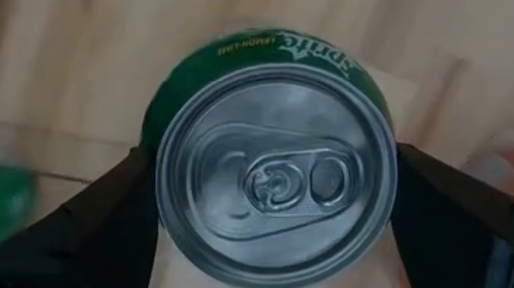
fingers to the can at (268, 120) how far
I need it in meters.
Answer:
0.016 meters.
